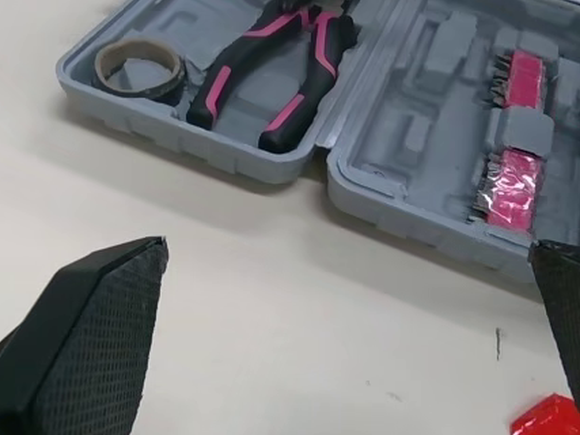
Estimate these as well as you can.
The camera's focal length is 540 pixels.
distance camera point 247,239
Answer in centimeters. 21.3
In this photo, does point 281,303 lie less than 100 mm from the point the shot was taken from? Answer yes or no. No.
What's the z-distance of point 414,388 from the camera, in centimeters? 18.8
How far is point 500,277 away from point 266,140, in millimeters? 113
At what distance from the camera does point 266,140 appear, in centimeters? 22.6
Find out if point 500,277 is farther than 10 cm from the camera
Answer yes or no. Yes.
